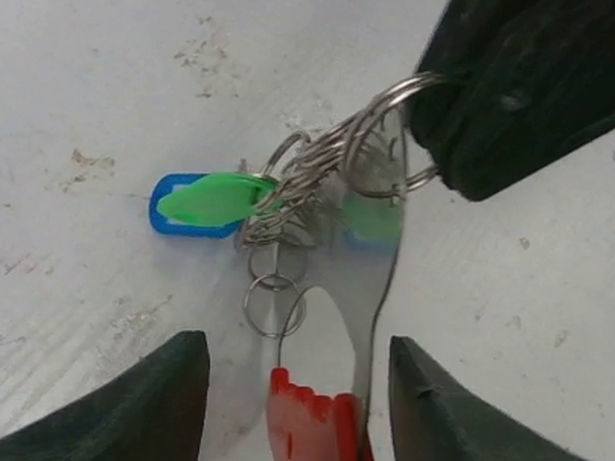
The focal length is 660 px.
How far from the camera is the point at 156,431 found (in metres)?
0.102

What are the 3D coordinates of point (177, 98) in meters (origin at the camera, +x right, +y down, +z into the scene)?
(-0.051, -0.052, 0.263)

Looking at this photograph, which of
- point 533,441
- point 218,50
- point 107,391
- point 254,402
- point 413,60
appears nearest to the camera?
point 533,441

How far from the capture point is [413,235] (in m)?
0.278

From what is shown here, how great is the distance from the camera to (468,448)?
0.081 metres

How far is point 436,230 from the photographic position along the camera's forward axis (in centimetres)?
28.2

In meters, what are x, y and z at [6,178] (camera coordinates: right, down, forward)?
(-0.105, -0.018, 0.234)

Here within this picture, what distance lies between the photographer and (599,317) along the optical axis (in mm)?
295

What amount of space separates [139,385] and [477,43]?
7.4cm

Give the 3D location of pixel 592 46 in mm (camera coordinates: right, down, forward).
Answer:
(37, -23, 85)

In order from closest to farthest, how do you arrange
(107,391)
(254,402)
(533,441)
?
1. (533,441)
2. (107,391)
3. (254,402)

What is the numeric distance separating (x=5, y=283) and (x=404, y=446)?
0.162m

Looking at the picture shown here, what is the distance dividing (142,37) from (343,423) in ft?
0.631

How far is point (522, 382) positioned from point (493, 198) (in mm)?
82

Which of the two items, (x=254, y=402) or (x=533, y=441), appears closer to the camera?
(x=533, y=441)

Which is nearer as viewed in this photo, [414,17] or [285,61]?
[285,61]

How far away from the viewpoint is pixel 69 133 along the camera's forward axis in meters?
0.246

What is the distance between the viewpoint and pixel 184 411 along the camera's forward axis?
12.2 centimetres

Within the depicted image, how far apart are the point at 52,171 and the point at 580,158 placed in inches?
9.42

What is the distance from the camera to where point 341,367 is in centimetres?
24.9

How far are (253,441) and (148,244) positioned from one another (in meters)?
0.081

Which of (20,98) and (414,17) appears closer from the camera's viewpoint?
(20,98)

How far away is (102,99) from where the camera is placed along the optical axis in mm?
254
